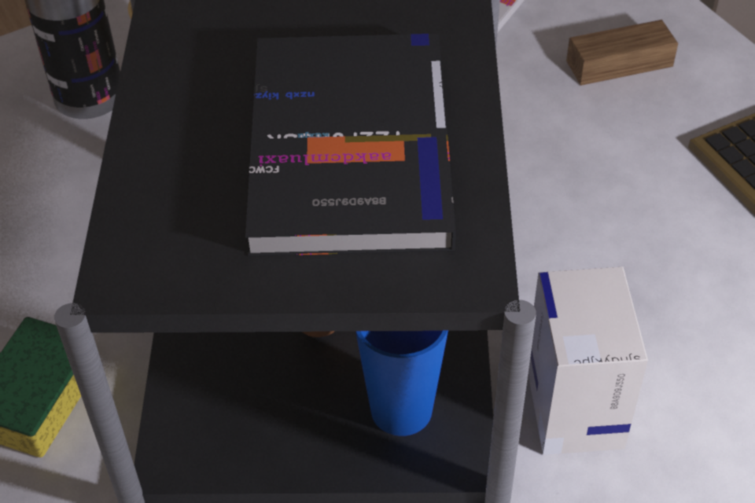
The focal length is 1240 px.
The block seen at [621, 52] lies at roughly 118.7cm from the camera.
As the crow flies, the block seen at [621, 52] to pixel [20, 23] is 188.3cm.
The sponge seen at [34, 387] lies at a distance from the box seen at [585, 360] of about 41.3cm.
The Euclidean distance from the cup seen at [401, 376] to pixel [506, 14] measures 53.4cm.
The 3D distance between pixel [204, 464] and pixel [724, 13] comes to 166.3cm.
In this image, the depth of the sponge seen at [34, 387] is roughly 93.6cm.
